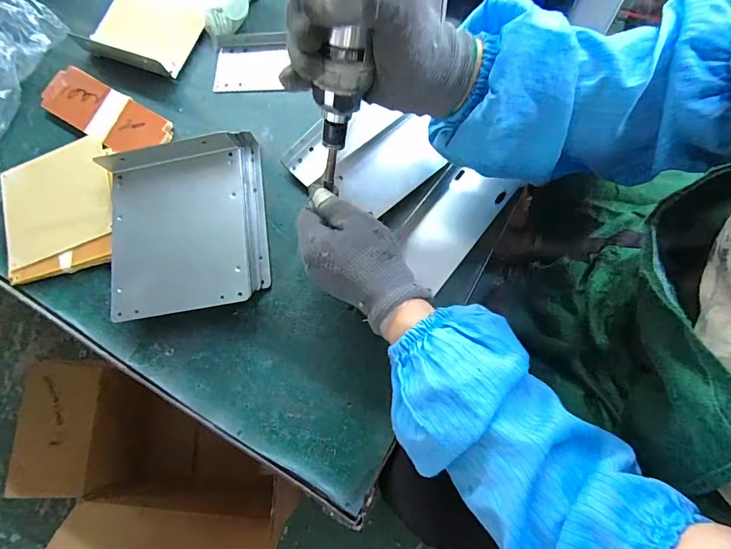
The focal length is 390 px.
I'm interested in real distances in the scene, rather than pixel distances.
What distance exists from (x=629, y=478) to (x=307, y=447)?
9.69 inches

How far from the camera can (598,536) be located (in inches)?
8.14

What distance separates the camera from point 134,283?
38.3 centimetres

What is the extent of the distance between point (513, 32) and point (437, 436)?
0.252 meters

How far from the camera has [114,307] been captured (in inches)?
14.80

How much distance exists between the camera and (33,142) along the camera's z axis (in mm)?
460

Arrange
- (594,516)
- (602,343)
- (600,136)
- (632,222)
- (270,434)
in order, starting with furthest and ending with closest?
(632,222)
(602,343)
(270,434)
(600,136)
(594,516)

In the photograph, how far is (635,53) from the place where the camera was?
254 mm

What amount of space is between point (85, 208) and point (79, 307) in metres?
0.107

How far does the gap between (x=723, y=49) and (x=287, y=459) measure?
43.3 centimetres

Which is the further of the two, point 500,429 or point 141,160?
point 141,160

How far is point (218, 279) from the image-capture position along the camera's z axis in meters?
0.375

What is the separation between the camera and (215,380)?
38.2 centimetres

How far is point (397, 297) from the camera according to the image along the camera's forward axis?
0.284 metres

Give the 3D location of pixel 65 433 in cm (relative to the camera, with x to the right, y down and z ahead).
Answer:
(-68.9, 36.5, 90.5)

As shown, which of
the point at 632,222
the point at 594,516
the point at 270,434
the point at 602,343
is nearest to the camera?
the point at 594,516

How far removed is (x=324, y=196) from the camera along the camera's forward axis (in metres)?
0.329

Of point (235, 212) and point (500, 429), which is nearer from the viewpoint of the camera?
point (500, 429)

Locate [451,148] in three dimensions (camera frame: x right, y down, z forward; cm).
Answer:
(6.5, -9.5, 29.8)

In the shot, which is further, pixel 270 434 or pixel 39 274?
pixel 39 274

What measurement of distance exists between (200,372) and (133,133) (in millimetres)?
278

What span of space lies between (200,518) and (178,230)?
0.712 metres

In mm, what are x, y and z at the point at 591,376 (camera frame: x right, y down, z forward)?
(221, 100, 384)
